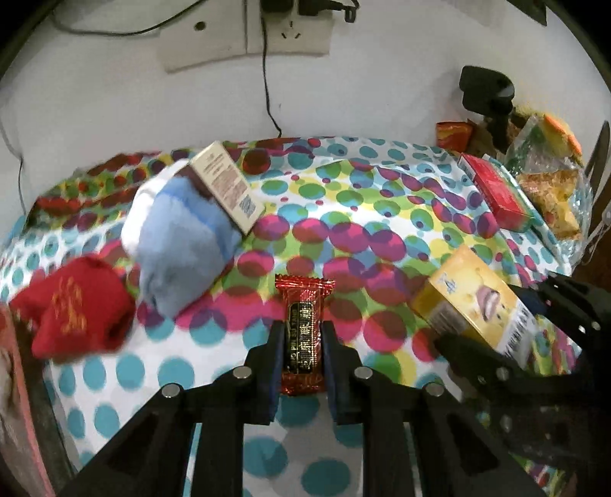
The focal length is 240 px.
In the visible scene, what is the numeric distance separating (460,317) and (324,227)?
11.4 centimetres

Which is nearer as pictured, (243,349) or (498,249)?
(243,349)

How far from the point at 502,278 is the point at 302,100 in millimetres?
263

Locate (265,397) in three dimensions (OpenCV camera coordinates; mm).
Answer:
(-14, 50, 67)

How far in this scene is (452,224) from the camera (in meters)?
0.190

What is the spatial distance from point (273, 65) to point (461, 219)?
0.243 m

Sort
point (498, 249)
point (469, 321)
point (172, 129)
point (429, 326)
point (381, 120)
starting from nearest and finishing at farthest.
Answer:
point (469, 321) → point (429, 326) → point (498, 249) → point (172, 129) → point (381, 120)

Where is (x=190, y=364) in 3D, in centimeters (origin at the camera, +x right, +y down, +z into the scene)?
(-6.4, 6.3, 10.8)

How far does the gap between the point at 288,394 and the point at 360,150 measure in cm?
26.0

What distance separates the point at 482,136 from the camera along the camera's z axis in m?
0.261

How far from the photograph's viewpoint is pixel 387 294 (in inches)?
5.59

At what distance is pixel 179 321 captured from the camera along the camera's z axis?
0.123m

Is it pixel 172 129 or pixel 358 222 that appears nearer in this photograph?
pixel 358 222

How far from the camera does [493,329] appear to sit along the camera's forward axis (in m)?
0.094

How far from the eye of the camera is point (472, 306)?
10.4cm

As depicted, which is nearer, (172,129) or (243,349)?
(243,349)

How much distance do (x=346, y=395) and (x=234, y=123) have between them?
0.263 metres

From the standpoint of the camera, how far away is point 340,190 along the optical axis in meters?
0.208

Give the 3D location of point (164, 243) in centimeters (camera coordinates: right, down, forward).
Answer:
(-6.5, -0.3, 9.5)

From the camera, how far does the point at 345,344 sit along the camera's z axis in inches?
4.78

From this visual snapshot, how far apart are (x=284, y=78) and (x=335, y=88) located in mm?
58

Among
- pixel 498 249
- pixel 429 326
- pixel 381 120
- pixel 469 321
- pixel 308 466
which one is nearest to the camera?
pixel 308 466

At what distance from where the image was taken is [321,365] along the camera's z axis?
10.1 centimetres
